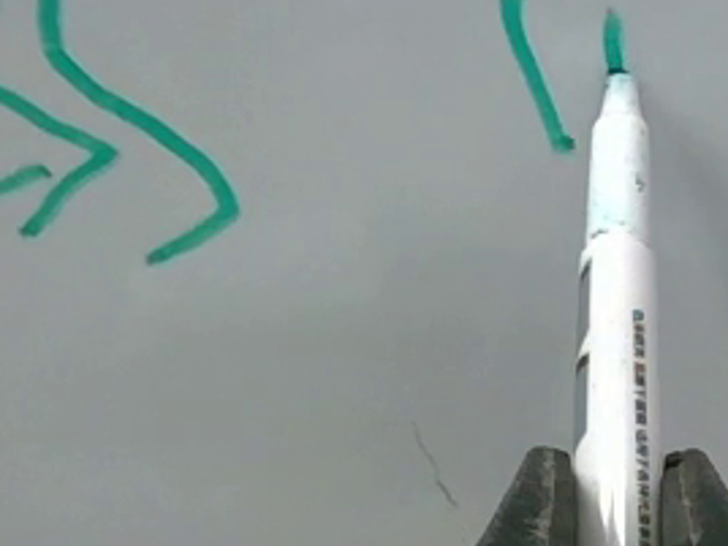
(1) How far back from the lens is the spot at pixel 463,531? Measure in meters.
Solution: 0.215 m from the camera.
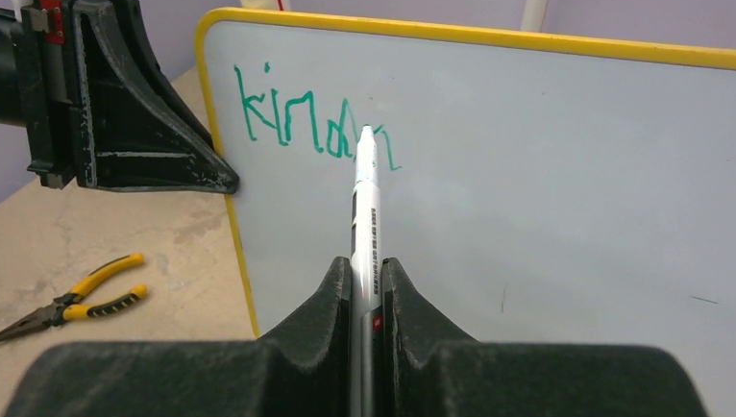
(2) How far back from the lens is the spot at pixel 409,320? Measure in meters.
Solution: 0.092 m from the camera.
